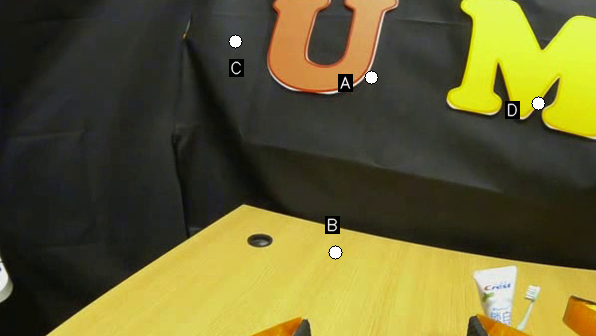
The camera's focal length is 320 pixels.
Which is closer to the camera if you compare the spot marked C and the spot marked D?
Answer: spot marked D
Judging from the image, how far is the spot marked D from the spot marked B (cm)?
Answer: 51.7
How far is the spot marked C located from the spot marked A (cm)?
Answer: 34.2
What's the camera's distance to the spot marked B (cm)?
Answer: 56.7
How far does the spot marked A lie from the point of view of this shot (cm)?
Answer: 61.8
